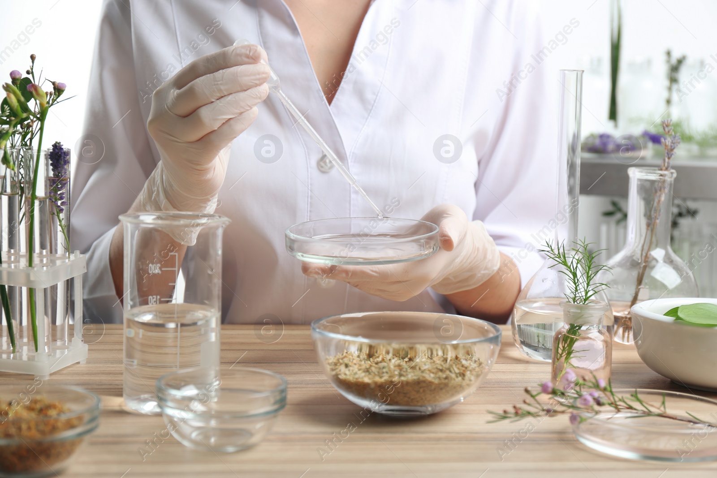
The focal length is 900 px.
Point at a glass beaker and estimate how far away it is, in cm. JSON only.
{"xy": [168, 298], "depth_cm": 52.2}
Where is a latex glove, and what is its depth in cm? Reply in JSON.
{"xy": [434, 270], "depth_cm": 64.0}
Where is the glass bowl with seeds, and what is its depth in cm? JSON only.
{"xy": [406, 359], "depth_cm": 52.0}
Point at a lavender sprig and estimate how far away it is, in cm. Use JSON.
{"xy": [657, 204], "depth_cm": 66.1}
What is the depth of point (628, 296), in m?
0.68
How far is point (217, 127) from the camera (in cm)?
61.9
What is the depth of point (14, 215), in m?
0.58
